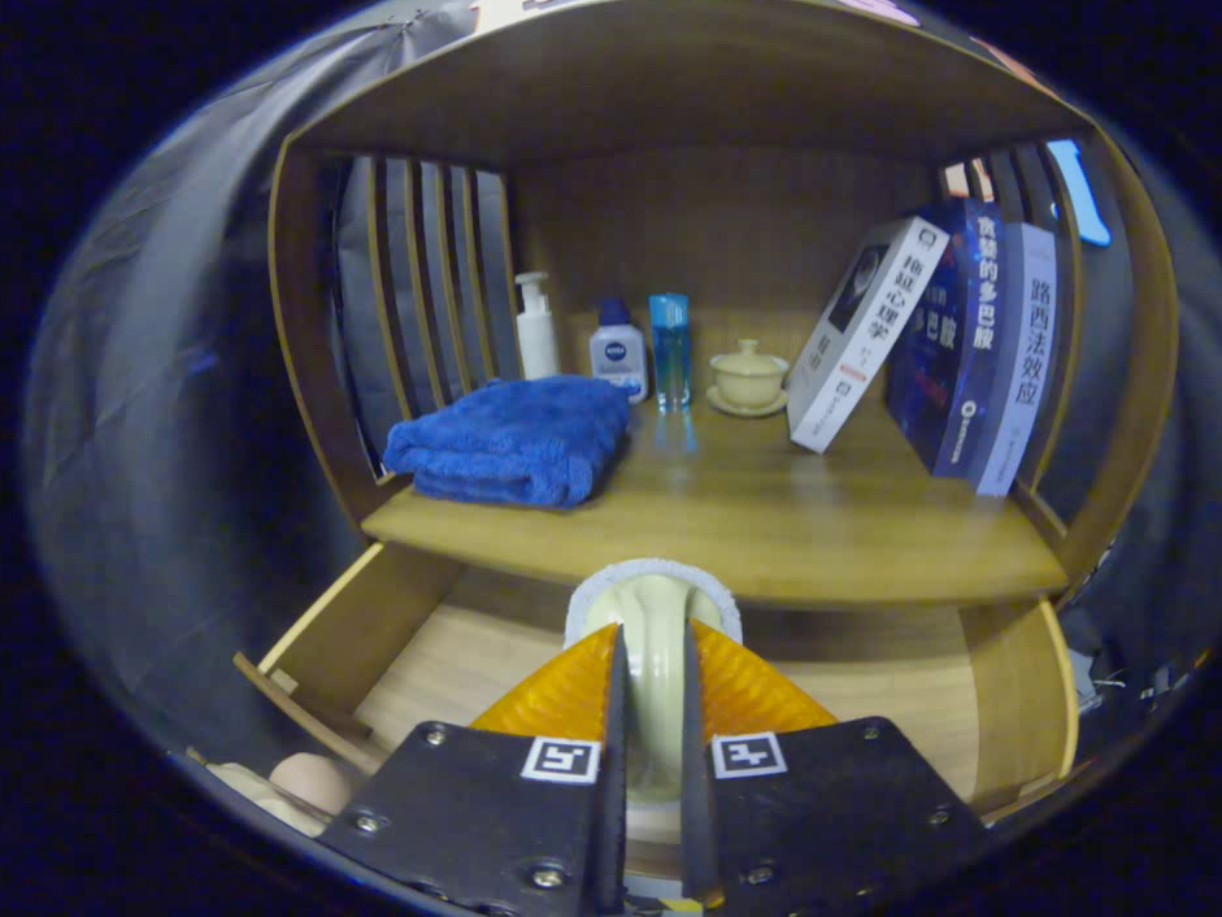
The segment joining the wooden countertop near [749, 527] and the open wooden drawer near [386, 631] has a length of 31.4 cm.
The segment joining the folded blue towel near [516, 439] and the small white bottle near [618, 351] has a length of 21.3 cm.
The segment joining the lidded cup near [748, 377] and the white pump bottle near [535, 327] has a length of 24.1 cm.
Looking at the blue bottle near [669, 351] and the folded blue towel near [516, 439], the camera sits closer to the folded blue towel.
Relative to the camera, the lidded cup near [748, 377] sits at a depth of 39.2 cm.
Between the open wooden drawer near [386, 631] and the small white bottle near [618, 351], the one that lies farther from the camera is the small white bottle.
